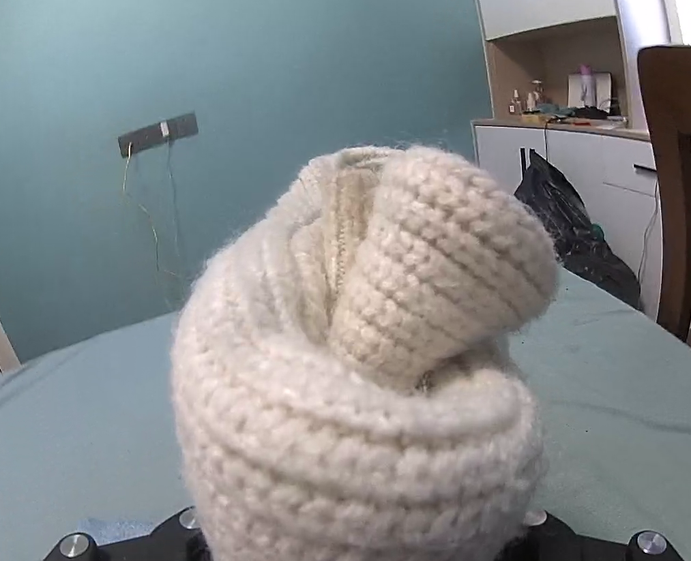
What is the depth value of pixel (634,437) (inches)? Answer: Around 13.9 inches.
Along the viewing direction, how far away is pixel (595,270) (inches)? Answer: Around 42.0 inches.
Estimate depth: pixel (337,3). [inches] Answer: Around 58.7 inches.
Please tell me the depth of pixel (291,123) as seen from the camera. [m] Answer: Around 1.623 metres.
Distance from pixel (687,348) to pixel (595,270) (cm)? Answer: Around 65.8 centimetres.
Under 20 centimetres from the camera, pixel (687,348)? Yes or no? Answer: No.
